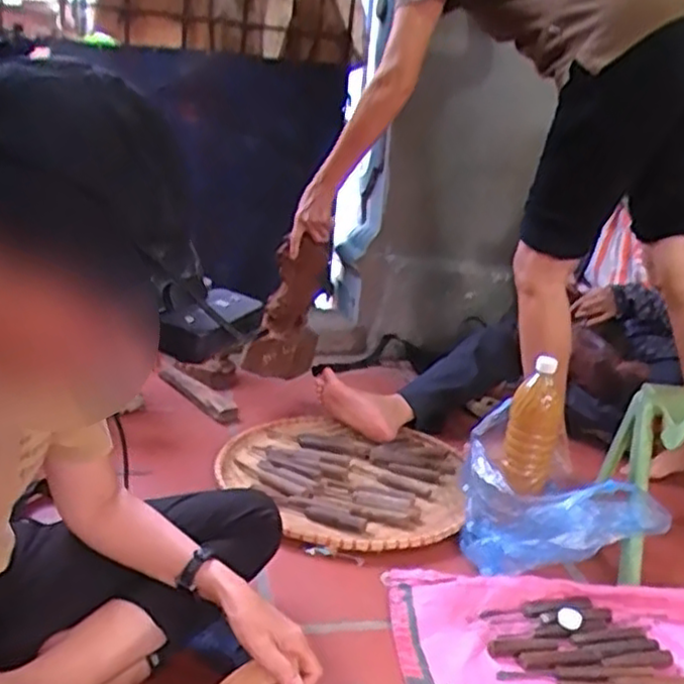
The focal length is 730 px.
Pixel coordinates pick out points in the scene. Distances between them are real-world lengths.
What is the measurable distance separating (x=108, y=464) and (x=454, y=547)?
23.60 inches

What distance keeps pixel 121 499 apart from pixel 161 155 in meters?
0.450

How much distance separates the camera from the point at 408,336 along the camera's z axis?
6.942 ft

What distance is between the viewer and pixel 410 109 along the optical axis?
6.045ft

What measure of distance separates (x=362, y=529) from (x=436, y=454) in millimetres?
315

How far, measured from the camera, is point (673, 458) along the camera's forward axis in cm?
143.5

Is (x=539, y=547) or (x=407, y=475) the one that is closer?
(x=539, y=547)

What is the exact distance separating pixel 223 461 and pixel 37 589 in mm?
563

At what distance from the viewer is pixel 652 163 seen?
1.225 metres

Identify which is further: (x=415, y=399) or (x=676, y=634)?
(x=415, y=399)

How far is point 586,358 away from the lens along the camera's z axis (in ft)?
4.959

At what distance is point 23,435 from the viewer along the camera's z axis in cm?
71.9

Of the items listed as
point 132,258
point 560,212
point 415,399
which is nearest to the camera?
point 132,258

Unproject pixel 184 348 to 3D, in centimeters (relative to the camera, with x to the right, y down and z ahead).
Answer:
(-11.3, 0.5, 52.0)

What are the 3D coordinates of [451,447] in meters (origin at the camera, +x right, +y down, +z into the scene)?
(0.228, 0.220, 1.512)

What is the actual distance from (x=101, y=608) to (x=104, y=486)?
0.136 m

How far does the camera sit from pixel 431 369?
5.399ft

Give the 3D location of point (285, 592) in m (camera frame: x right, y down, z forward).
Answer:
(-0.080, 0.351, 1.016)

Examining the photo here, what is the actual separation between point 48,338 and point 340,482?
757mm

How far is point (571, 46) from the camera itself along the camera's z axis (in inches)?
45.02

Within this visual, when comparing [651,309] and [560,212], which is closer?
[560,212]

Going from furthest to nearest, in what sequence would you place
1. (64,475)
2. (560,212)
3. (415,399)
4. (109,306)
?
(415,399) → (560,212) → (64,475) → (109,306)

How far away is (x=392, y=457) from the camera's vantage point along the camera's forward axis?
144.6cm
